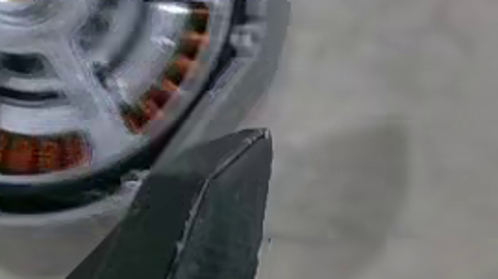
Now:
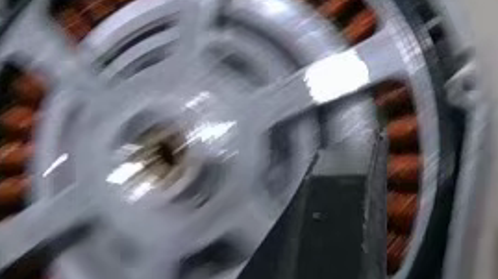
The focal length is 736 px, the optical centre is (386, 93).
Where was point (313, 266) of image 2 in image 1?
on the gripper
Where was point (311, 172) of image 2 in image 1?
on the gripper
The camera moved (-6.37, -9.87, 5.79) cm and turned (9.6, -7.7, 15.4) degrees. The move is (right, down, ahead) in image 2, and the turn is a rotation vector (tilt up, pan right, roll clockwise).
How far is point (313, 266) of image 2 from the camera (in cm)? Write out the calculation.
In image 1: it moves with the camera, so can't triangulate
Depth by eye ≈ 6.9 cm
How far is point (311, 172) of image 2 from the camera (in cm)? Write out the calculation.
In image 1: it moves with the camera, so can't triangulate
Depth by eye ≈ 8.6 cm
